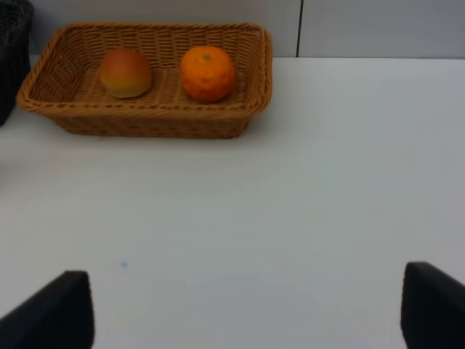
the orange located at 208,78 side-to-side offset ... Left: 3 cm.
distance camera to the orange located at 208,78 ... 54 cm.
